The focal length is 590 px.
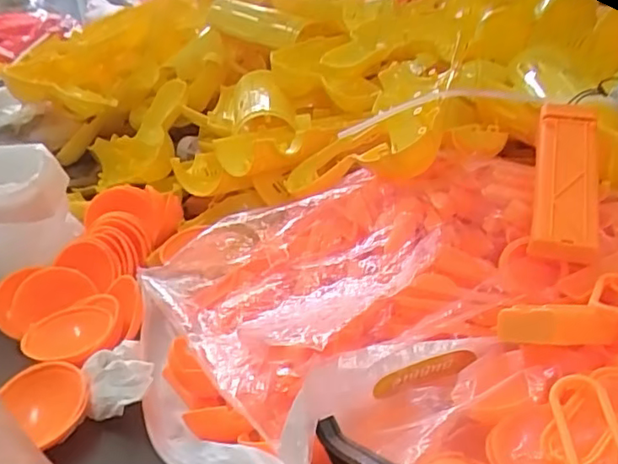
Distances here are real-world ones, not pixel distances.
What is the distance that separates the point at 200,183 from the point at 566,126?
284 millimetres

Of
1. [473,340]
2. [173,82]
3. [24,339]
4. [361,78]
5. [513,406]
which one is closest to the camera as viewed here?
[513,406]

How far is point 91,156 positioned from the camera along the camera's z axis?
65.8 cm

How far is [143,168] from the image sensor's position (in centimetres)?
60.6

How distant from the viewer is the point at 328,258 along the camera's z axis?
1.132 ft

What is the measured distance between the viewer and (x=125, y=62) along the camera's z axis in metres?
0.716

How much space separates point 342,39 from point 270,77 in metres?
0.084

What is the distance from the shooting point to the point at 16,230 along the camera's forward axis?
417mm

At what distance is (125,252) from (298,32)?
11.31 inches

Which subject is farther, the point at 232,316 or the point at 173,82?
the point at 173,82

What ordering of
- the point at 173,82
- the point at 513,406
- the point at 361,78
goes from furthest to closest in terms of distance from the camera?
the point at 173,82 → the point at 361,78 → the point at 513,406

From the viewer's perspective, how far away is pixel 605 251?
318 millimetres

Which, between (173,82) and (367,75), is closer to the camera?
(367,75)

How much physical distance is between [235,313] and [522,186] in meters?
0.181

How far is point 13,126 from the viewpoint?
64.8 centimetres

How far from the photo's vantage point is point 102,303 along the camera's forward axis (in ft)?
1.284

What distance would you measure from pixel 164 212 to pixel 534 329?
12.49 inches

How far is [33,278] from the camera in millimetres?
404

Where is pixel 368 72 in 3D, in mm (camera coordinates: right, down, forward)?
(52, -142, 528)

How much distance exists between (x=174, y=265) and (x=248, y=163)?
4.26 inches

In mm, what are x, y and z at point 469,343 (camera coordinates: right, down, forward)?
(76, 53, 281)

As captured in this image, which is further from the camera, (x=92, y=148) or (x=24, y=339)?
(x=92, y=148)

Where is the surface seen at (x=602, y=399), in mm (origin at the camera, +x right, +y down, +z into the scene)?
(106, 61, 215)
